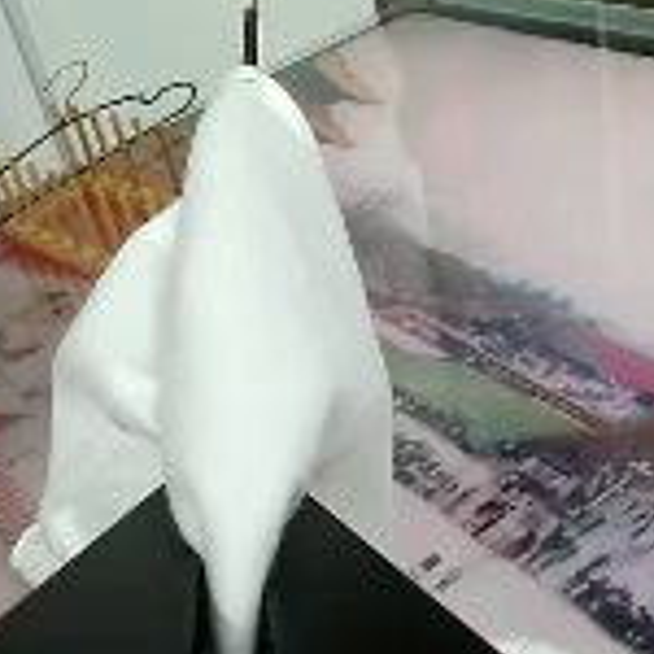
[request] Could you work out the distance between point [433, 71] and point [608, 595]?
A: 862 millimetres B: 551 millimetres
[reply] A
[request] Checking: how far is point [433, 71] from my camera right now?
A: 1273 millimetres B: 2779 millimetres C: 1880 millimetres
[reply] A
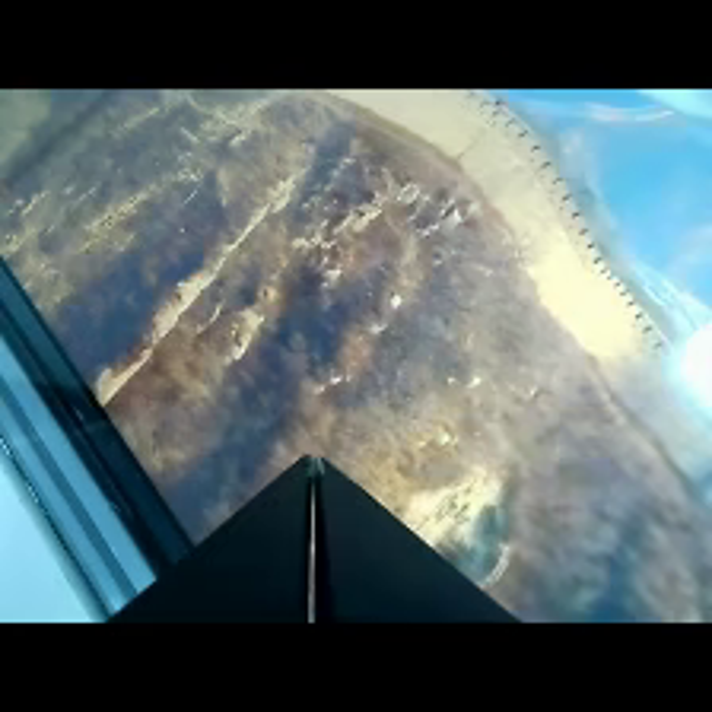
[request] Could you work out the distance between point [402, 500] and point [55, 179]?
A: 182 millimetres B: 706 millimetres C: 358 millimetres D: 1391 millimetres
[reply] C
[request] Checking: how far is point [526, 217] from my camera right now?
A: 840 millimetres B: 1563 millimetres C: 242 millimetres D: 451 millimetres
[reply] D
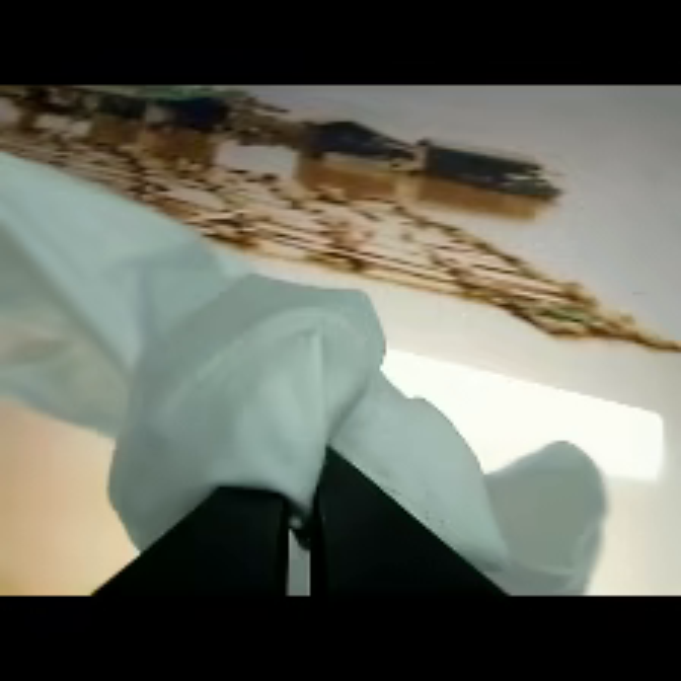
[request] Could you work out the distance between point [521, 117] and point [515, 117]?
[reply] 6 millimetres
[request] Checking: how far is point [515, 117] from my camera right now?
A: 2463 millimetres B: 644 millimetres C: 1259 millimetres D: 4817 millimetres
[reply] B
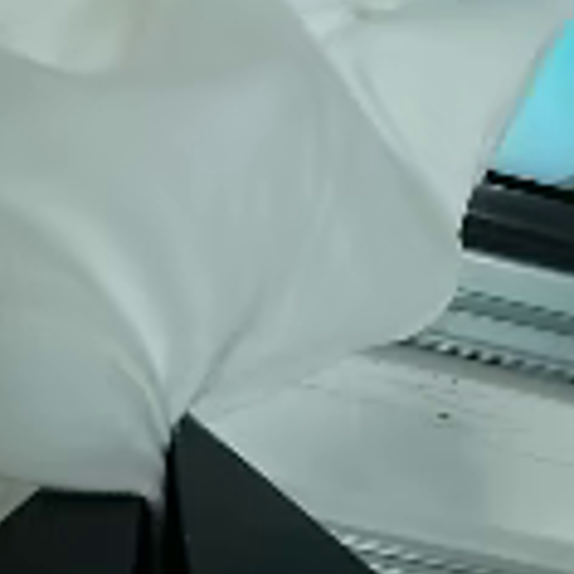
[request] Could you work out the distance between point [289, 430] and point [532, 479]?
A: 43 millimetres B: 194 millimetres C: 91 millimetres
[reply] C
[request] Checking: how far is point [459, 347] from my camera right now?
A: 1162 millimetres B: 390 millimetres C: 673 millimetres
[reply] B
